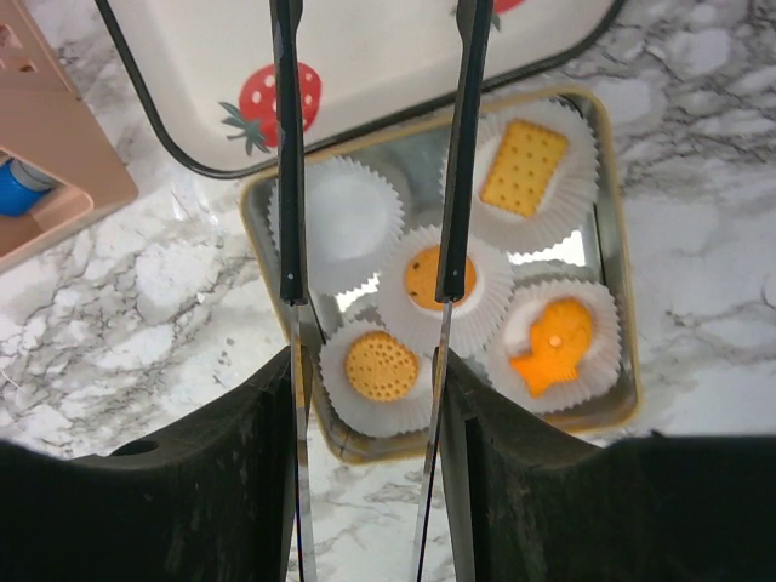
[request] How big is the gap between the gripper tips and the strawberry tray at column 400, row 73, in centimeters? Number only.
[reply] 17.9
